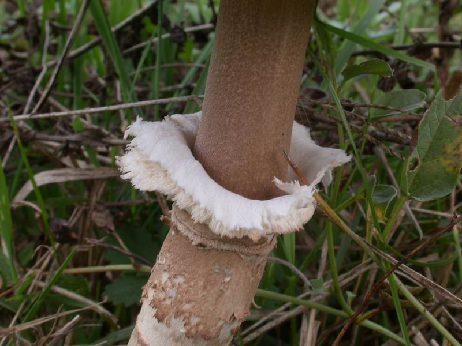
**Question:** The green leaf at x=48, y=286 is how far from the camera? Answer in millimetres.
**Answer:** It's roughly 150 mm from the lens.

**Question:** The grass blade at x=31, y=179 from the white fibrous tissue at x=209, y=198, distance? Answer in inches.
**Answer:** Roughly 2.4 in.

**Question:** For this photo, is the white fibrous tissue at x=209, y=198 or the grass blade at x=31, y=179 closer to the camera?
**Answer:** The white fibrous tissue is nearer.

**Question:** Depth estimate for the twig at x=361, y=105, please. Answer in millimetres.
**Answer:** Somewhere near 143 mm.

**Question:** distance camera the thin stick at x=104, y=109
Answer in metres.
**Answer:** Its depth is about 0.162 m.

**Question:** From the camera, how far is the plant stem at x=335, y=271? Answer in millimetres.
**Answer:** Approximately 143 mm.

